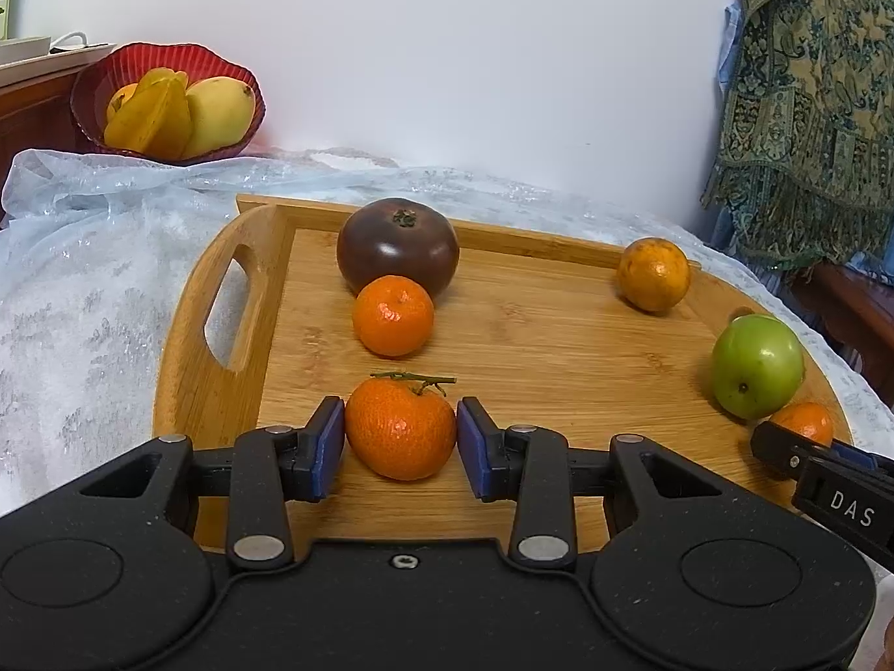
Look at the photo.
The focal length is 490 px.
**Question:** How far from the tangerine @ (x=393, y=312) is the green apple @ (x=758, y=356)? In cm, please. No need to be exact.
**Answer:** Around 19 cm, point to point.

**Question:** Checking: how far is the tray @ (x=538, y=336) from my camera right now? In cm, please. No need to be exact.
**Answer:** Approximately 26 cm.

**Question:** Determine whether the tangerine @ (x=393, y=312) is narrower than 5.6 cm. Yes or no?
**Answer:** Yes

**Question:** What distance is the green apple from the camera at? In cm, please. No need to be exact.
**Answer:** Close to 20 cm.

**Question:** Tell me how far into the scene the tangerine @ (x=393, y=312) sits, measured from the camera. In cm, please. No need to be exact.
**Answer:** About 21 cm.

